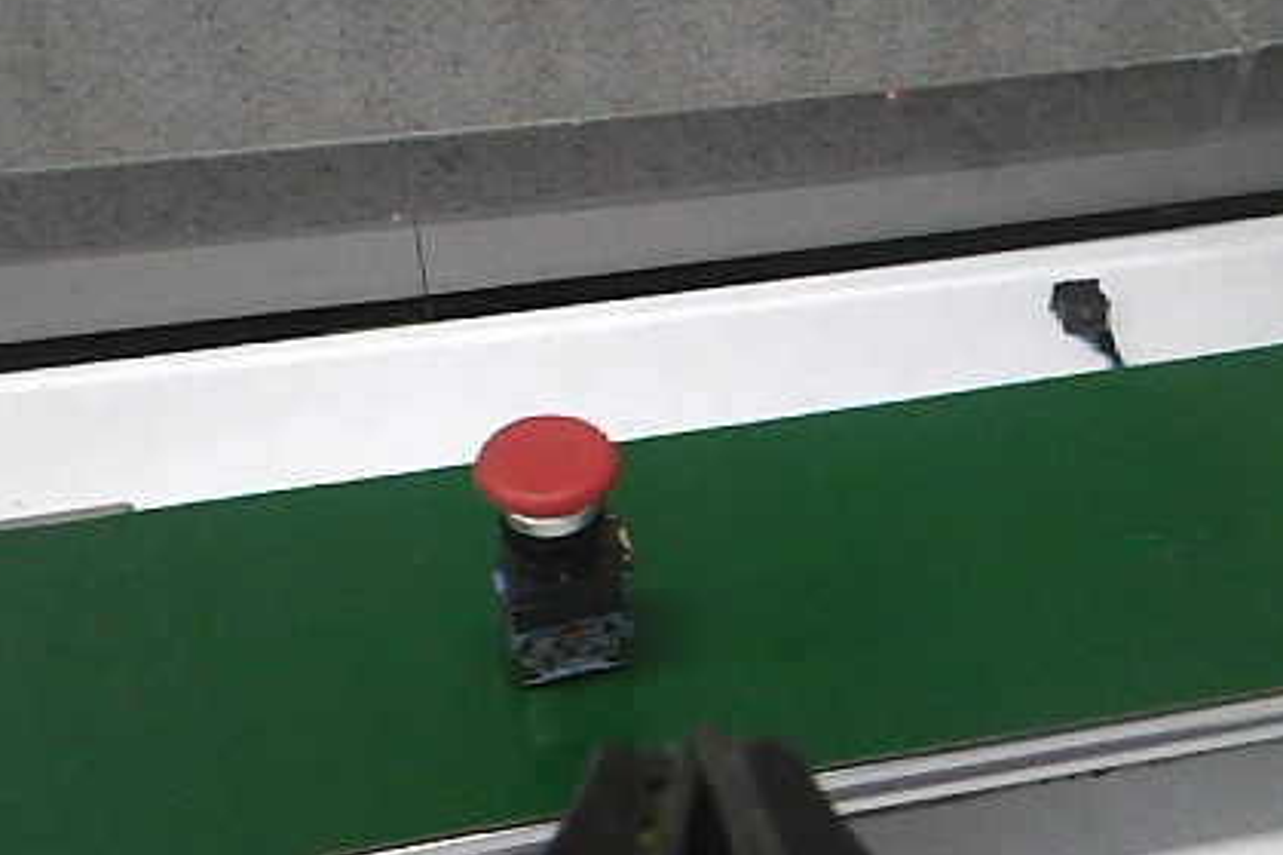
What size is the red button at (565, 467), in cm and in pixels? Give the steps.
True size: about 3.8 cm
Edges: (476, 467), (617, 467)
Size in the image = 617 - 476 = 141 px
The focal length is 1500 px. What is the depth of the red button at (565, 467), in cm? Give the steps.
Distance from the camera = focal length * true size / size in the image = 1500 * 3.8 / 141 = 40.4 cm
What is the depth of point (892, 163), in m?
0.666
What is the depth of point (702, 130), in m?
0.636
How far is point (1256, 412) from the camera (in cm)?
51.4
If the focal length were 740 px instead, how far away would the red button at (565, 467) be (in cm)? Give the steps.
Distance from the camera = focal length * true size / size in the image = 740 * 3.8 / 141 = 19.9 cm
